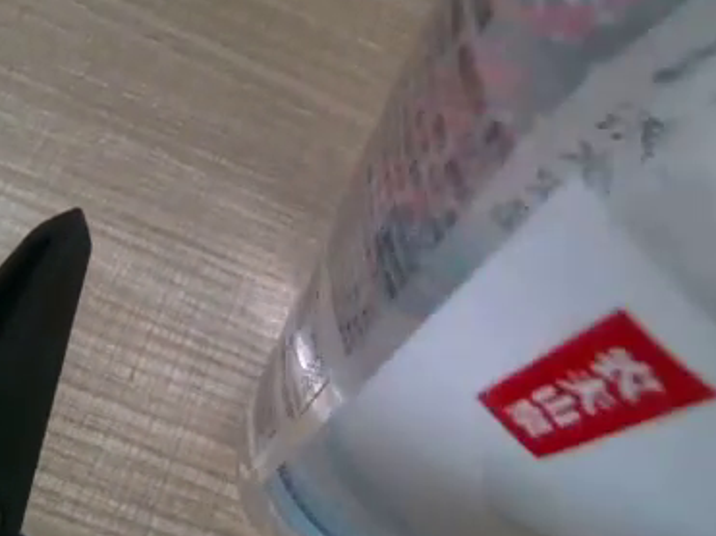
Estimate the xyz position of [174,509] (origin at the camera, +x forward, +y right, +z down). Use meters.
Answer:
(0.157, -0.046, 0.061)

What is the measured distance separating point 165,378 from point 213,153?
0.071m

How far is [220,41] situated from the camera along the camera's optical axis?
20.7 cm

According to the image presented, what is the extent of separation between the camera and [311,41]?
0.713ft

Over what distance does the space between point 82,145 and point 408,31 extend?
122 millimetres

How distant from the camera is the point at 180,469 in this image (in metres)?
0.161

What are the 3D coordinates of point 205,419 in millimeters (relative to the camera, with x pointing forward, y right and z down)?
(167, -41, 41)

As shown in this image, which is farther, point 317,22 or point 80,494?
point 317,22

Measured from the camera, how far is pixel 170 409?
165 millimetres

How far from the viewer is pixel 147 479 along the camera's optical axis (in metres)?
0.157

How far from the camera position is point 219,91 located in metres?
0.201

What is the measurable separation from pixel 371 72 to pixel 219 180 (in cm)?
6.9

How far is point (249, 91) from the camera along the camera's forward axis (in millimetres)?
204

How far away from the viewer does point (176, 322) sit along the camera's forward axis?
0.173 meters

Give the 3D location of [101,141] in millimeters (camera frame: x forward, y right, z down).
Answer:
(183, -77, -38)

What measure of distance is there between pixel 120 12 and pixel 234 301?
10.5 centimetres

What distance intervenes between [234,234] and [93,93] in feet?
0.207

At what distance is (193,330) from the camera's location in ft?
0.571

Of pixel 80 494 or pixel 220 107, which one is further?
pixel 220 107

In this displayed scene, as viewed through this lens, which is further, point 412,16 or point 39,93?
point 412,16

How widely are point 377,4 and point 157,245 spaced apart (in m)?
0.122
